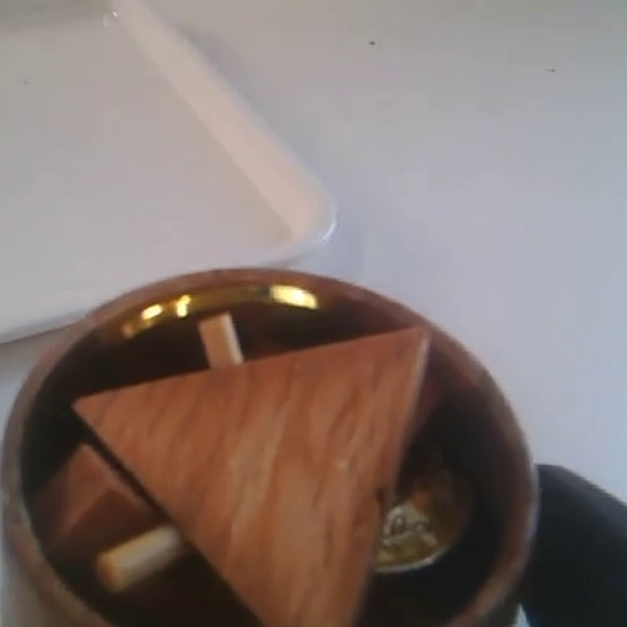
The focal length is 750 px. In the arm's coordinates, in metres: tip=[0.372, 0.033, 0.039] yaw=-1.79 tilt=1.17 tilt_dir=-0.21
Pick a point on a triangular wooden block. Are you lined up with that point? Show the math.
Triangular wooden block: at (285, 461)
Going straight down, the gripper lands at: (215, 547)
Error right in the image ≈ 0.008 m
Error up in the image ≈ -0.009 m (measured parallel to the ground, though from here the point appears above the landing spot)
Image right, in the arm's axes = (cos(yaw), sin(yaw)) = (cos(-1.79), sin(-1.79)) = (-0.217, -0.976)
Image up, in the arm's axes = (-sin(yaw), cos(yaw)) = (0.976, -0.217)
Move = error right × image right + error up × image up = 0.008 × (-0.217, -0.976) + (-0.009) × (0.976, -0.217) = (-0.011, -0.006) m
Target = tip + move = (0.372, 0.033) + (-0.011, -0.006) = (0.361, 0.027) m
Distance to move = √((-0.011)² + (-0.006)²) = 0.013 m
Lined up (within 0.02 m)? 0.013 < 0.02, so yes
